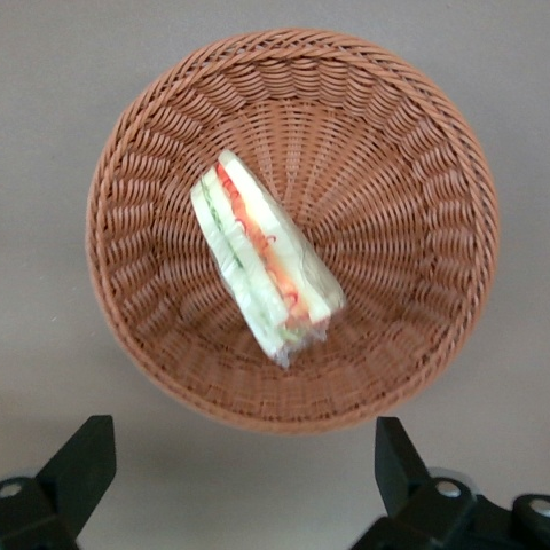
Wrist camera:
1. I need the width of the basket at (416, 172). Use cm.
~28.9 centimeters.
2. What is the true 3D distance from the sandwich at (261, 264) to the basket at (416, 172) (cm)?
~15.1 centimeters.
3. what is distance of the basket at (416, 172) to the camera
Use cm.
~33.9 centimeters.
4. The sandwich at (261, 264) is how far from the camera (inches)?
~10.8 inches.
